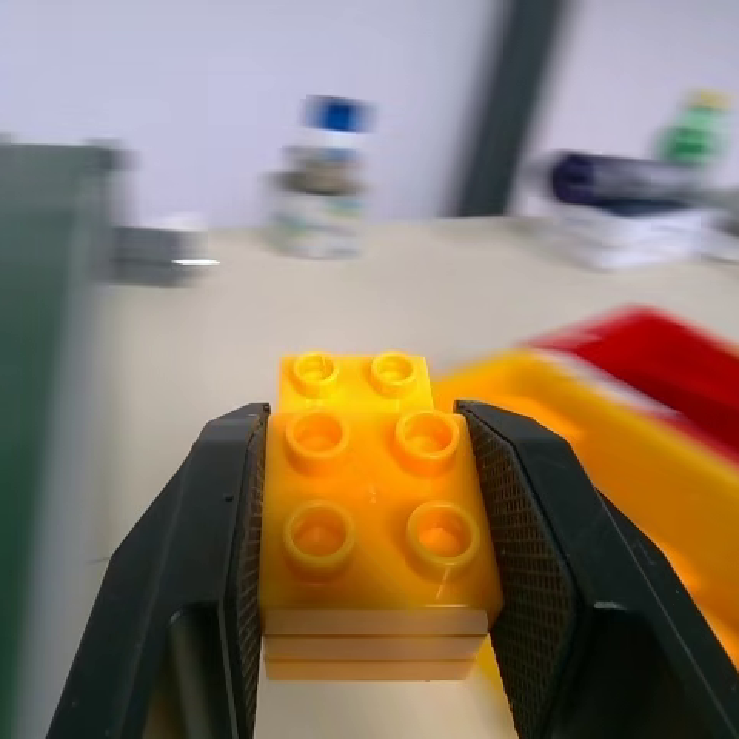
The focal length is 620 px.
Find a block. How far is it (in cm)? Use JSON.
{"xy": [371, 516], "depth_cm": 8.3}
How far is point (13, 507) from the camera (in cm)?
16.8
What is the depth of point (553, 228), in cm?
66.7
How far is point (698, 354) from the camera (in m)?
0.343
